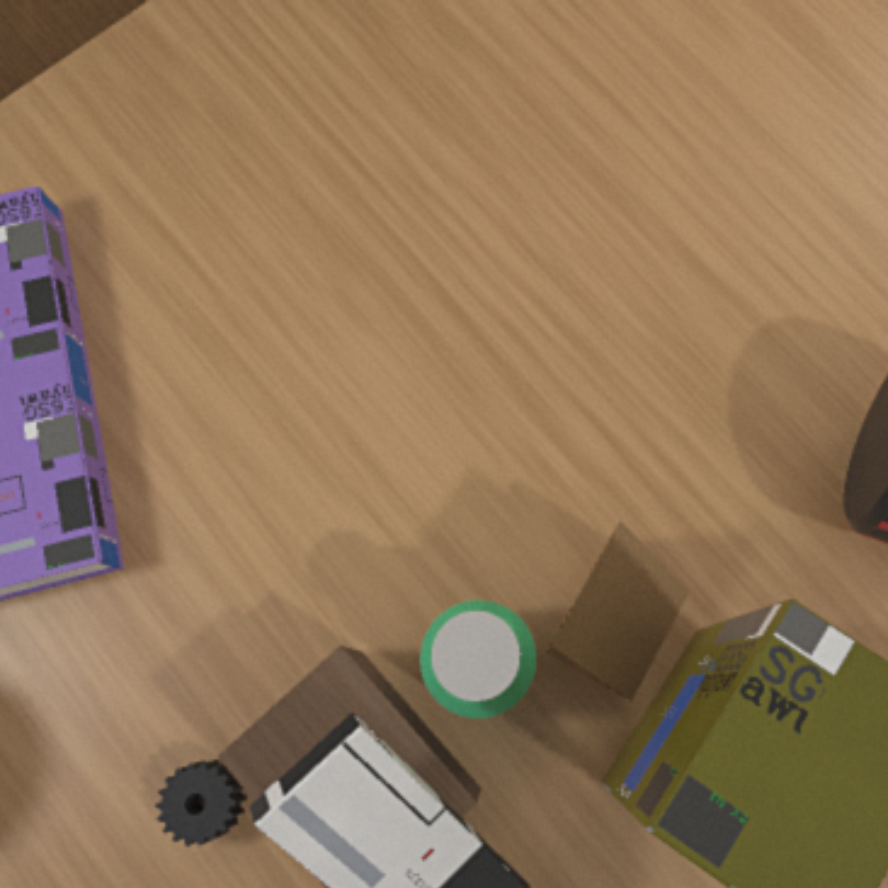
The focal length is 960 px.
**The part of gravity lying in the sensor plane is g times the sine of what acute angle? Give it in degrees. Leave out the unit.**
15

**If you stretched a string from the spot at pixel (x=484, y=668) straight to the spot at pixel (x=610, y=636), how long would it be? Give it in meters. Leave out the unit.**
0.075

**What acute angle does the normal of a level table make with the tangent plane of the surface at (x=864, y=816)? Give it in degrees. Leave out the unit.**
90

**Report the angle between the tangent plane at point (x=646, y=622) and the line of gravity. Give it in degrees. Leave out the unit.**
35

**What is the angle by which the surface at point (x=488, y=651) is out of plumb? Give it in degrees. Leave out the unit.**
90

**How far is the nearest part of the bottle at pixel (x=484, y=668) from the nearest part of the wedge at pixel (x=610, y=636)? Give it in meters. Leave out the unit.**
0.006

